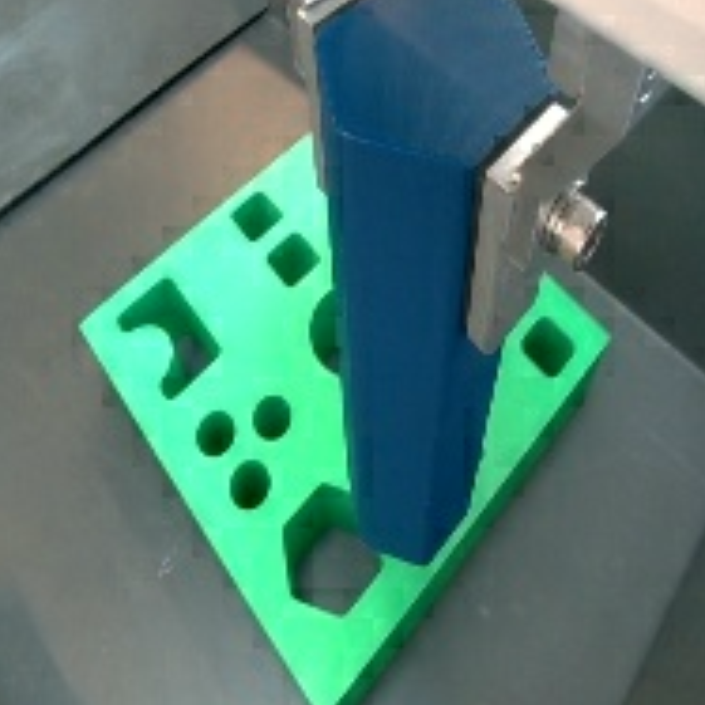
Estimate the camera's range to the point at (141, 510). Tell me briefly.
Depth: 0.370 metres.
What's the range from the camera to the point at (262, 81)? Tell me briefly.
Estimated at 0.529 metres.
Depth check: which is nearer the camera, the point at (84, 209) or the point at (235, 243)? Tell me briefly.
The point at (235, 243), I think.
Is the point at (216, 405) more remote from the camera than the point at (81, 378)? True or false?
False
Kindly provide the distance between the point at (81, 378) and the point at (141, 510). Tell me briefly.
Approximately 0.091 metres.
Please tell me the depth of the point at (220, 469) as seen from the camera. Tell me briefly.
0.323 metres, roughly.
